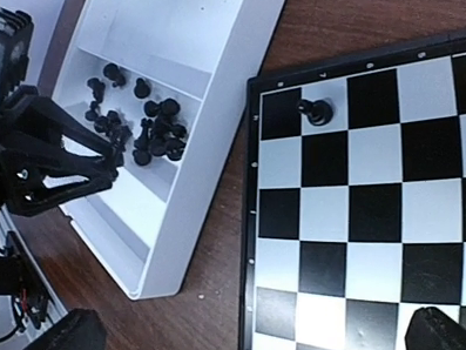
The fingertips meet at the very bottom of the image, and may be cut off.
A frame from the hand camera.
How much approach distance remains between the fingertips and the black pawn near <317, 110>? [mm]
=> 148 millimetres
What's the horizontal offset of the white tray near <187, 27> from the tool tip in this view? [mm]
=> 60 millimetres left
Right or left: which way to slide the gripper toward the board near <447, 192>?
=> right
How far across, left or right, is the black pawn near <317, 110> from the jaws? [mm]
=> 37 millimetres right
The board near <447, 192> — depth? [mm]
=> 178 millimetres
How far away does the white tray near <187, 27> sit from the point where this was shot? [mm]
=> 361 millimetres
